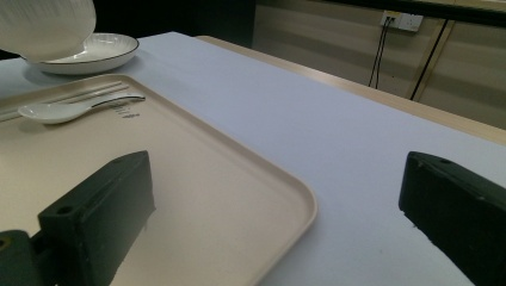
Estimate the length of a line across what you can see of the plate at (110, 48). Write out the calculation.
Physical size ≈ 16.4 cm
Edge pixels: (41, 71), (136, 39)
Size in the image = sqrt((136 - 41)^2 + (71 - 39)^2) = 100 px
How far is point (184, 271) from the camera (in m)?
0.170
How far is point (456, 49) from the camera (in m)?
1.167
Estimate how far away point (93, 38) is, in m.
0.512
